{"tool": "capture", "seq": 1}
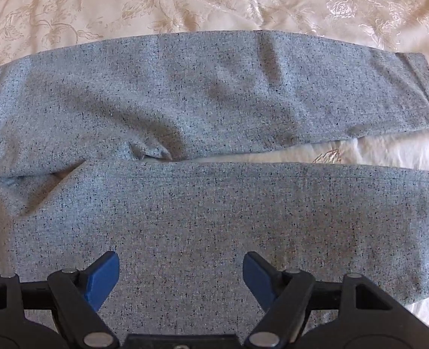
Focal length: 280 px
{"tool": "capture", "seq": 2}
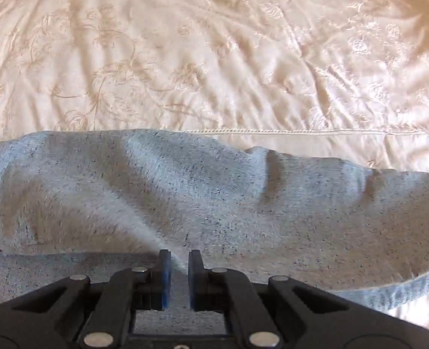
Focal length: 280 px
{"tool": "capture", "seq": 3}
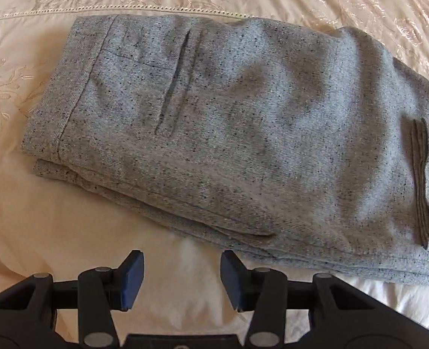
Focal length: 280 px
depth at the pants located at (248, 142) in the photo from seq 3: 20.3 centimeters
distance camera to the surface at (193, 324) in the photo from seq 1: 24.3 centimeters
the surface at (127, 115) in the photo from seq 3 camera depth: 19.2 centimeters
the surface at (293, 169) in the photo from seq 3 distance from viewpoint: 20.5 centimeters
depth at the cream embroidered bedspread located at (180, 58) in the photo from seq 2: 40.2 centimeters
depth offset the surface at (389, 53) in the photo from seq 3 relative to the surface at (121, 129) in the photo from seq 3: 6.5 centimeters
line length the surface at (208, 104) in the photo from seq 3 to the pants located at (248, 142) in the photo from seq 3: 4.0 centimeters
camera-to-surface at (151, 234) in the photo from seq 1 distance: 27.2 centimeters
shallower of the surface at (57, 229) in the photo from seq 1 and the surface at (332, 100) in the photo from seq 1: The surface at (57, 229) in the photo from seq 1
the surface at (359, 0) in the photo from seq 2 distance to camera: 59.0 centimeters
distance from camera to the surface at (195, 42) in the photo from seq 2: 42.2 centimeters
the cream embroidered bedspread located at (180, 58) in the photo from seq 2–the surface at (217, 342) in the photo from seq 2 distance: 41.0 centimeters
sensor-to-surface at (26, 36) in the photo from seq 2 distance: 42.8 centimeters
